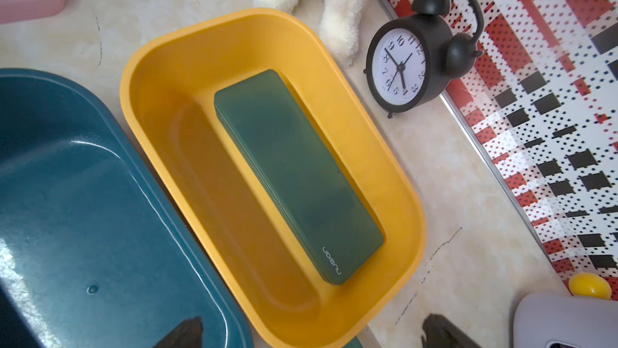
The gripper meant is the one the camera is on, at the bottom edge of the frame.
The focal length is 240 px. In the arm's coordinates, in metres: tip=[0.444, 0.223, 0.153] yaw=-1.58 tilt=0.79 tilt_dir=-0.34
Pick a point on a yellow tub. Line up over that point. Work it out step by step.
Yellow tub: pixel (307, 314)
Spot straight below the gripper: (267, 302)
Error right in the picture ~ 0.034 m
Error up in the picture ~ -0.010 m
Picture right, in the arm's axes = (cos(yaw), sin(yaw)) = (cos(-1.58), sin(-1.58)) = (-0.009, -1.000)
Picture up, in the arm's axes = (-sin(yaw), cos(yaw)) = (1.000, -0.009)
Move = error right * picture right + error up * picture up = 0.034 * (-0.009, -1.000) + (-0.010) * (1.000, -0.009) = (-0.010, -0.034) m
Goal = tip + move = (0.444, 0.223) + (-0.010, -0.034) = (0.434, 0.189) m
Distance to move = sqrt((-0.010)**2 + (-0.034)**2) = 0.035 m
Lined up before moving (within 0.02 m)? 0.035 >= 0.02, so no
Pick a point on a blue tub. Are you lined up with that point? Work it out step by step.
Blue tub: pixel (102, 270)
Spot straight below the gripper: (267, 302)
Error right in the picture ~ -0.129 m
Error up in the picture ~ 0.024 m
Picture right, in the arm's axes = (cos(yaw), sin(yaw)) = (cos(-1.58), sin(-1.58)) = (-0.009, -1.000)
Picture up, in the arm's axes = (-sin(yaw), cos(yaw)) = (1.000, -0.009)
Move = error right * picture right + error up * picture up = -0.129 * (-0.009, -1.000) + 0.024 * (1.000, -0.009) = (0.025, 0.129) m
Goal = tip + move = (0.444, 0.223) + (0.025, 0.129) = (0.469, 0.352) m
Distance to move = sqrt(0.025**2 + 0.129**2) = 0.131 m
Lined up (within 0.02 m)? 0.131 >= 0.02, so no
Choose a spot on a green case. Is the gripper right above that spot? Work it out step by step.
Green case: pixel (262, 117)
Spot straight below the gripper: (267, 302)
Error right in the picture ~ -0.017 m
Error up in the picture ~ 0.155 m
Picture right, in the arm's axes = (cos(yaw), sin(yaw)) = (cos(-1.58), sin(-1.58)) = (-0.009, -1.000)
Picture up, in the arm's axes = (-sin(yaw), cos(yaw)) = (1.000, -0.009)
Move = error right * picture right + error up * picture up = -0.017 * (-0.009, -1.000) + 0.155 * (1.000, -0.009) = (0.155, 0.016) m
Goal = tip + move = (0.444, 0.223) + (0.155, 0.016) = (0.599, 0.239) m
Distance to move = sqrt(0.155**2 + 0.016**2) = 0.156 m
Lined up (within 0.02 m)? 0.156 >= 0.02, so no
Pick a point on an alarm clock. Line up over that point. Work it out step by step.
Alarm clock: pixel (418, 57)
Spot straight below the gripper: (267, 302)
Error right in the picture ~ 0.130 m
Error up in the picture ~ 0.223 m
Picture right, in the arm's axes = (cos(yaw), sin(yaw)) = (cos(-1.58), sin(-1.58)) = (-0.009, -1.000)
Picture up, in the arm's axes = (-sin(yaw), cos(yaw)) = (1.000, -0.009)
Move = error right * picture right + error up * picture up = 0.130 * (-0.009, -1.000) + 0.223 * (1.000, -0.009) = (0.222, -0.132) m
Goal = tip + move = (0.444, 0.223) + (0.222, -0.132) = (0.666, 0.091) m
Distance to move = sqrt(0.222**2 + (-0.132)**2) = 0.258 m
Lined up before moving (within 0.02 m)? 0.258 >= 0.02, so no
